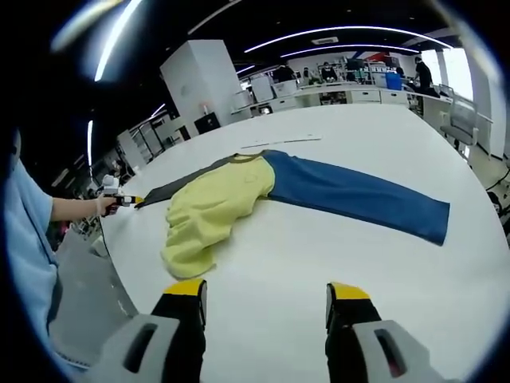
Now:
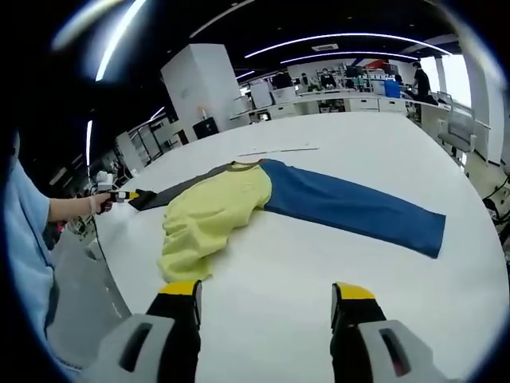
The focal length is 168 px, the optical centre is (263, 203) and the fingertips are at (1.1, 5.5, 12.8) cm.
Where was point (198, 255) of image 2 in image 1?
[202, 245]
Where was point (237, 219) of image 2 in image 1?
[241, 209]
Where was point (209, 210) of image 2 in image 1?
[212, 201]
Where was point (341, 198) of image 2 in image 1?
[345, 186]
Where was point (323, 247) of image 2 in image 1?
[328, 235]
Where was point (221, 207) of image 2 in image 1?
[225, 198]
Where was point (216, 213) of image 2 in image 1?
[219, 203]
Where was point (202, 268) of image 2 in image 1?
[206, 258]
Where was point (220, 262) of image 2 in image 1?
[224, 251]
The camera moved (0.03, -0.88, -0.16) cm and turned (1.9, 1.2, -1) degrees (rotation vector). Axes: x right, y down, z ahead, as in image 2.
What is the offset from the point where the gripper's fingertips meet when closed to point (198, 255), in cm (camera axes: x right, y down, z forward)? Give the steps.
In image 1: (202, 245)
Lens distortion: small
Corrected for the turn = (202, 245) rotated by (-1.9, -1.2, 1) degrees = (197, 250)
Shift in y = 250 - 255 = -5 px, too small to triangulate
Depth ≈ 21.8 cm
Right of the camera ≈ -9.1 cm
Down from the camera ≈ 7.4 cm
From the fingertips = (right, down, depth) - fingertips = (-9.1, 7.4, 21.8) - (1.1, 5.5, 12.8) = (-10.2, 1.9, 9.0) cm
Between the fingers? no
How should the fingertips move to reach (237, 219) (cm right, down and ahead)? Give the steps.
In image 1: (241, 209)
Lens distortion: small
Corrected for the turn = (241, 209) rotated by (-1.9, -1.2, 1) degrees = (237, 214)
Shift in y = 214 - 219 = -5 px, too small to triangulate
Depth ≈ 27.0 cm
Right of the camera ≈ -4.1 cm
Down from the camera ≈ 2.7 cm
From the fingertips = (right, down, depth) - fingertips = (-4.1, 2.7, 27.0) - (1.1, 5.5, 12.8) = (-5.2, -2.8, 14.2) cm
Between the fingers? no
